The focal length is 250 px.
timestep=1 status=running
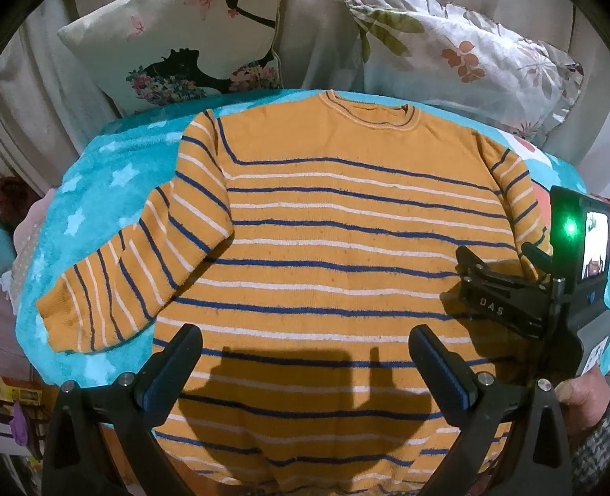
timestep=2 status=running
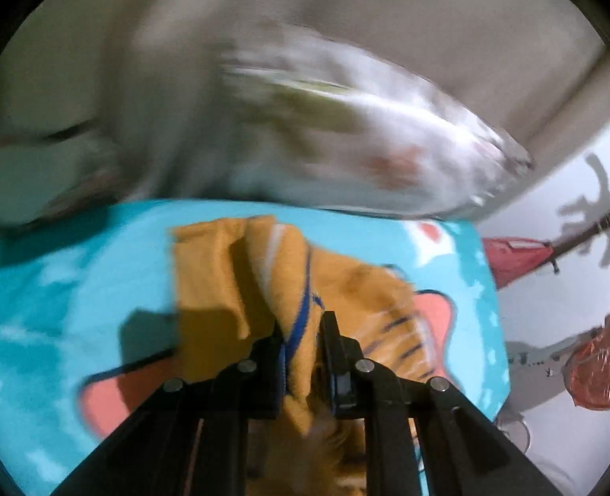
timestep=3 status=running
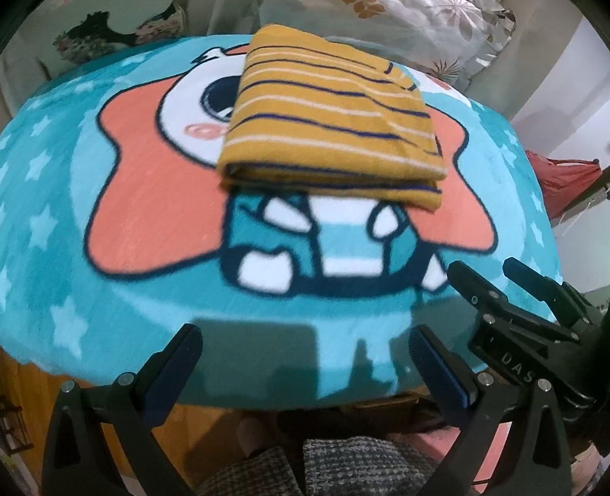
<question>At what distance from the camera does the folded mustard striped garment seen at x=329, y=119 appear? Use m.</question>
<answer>~0.172 m.</answer>
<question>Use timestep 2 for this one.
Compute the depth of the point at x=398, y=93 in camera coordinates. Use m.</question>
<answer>~0.184 m.</answer>
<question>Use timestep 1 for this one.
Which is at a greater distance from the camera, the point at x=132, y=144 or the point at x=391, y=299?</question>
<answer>The point at x=132, y=144.</answer>
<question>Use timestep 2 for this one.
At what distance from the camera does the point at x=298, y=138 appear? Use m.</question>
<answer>~0.205 m.</answer>
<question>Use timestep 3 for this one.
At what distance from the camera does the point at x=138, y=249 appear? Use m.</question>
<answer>~0.158 m.</answer>
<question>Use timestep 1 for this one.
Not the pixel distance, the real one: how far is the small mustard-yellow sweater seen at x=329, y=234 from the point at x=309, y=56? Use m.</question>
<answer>~0.341 m.</answer>
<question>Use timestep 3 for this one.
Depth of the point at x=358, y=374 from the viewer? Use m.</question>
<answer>~0.161 m.</answer>
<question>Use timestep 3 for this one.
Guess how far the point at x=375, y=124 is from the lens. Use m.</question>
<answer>~0.180 m.</answer>
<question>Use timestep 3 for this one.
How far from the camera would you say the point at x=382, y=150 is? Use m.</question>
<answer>~0.177 m.</answer>
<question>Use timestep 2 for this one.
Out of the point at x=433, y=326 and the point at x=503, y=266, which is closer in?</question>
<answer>The point at x=433, y=326.</answer>
